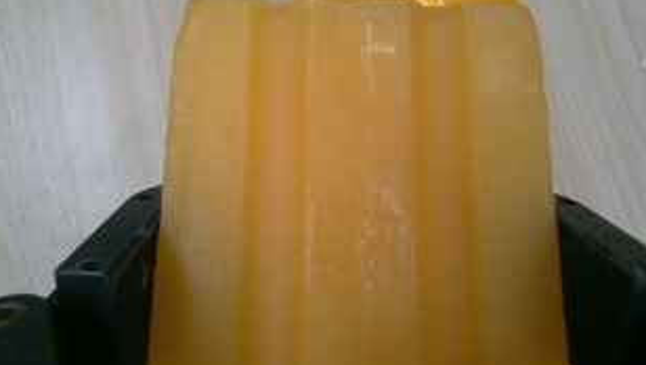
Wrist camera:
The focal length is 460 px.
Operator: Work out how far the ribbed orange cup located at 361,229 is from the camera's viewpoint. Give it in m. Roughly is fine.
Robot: 0.08 m.
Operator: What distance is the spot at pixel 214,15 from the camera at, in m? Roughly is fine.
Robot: 0.08 m.
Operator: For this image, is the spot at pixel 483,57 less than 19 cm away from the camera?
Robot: Yes.
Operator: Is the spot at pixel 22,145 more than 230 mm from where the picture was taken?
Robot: No.
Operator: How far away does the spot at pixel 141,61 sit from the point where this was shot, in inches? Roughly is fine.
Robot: 8 in.
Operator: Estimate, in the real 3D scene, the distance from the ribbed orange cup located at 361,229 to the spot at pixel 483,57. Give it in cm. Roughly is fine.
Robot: 4 cm.
